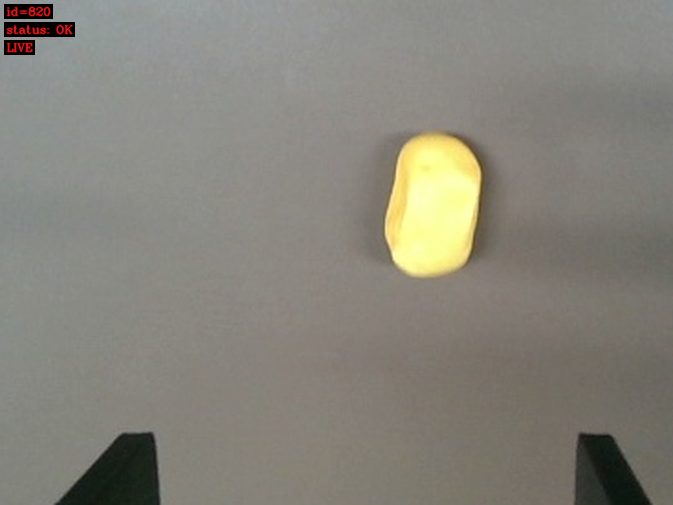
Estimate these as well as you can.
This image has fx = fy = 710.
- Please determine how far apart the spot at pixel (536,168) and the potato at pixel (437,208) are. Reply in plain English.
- Straight line: 8.0 centimetres.
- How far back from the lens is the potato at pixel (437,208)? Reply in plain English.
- Around 41.3 centimetres.
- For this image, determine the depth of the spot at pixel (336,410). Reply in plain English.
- 51.4 centimetres or so.
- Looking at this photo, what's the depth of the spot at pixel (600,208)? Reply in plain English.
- Somewhere near 44.4 centimetres.
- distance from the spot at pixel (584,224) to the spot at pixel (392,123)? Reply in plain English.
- 14.0 centimetres or so.
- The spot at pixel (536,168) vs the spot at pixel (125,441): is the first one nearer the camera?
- no
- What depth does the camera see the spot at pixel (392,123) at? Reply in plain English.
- I'd say 44.6 centimetres.
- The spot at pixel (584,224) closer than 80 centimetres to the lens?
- yes
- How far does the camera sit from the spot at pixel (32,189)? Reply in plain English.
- 49.3 centimetres from the camera.
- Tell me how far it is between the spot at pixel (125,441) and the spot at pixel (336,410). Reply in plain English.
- Straight line: 37.5 centimetres.
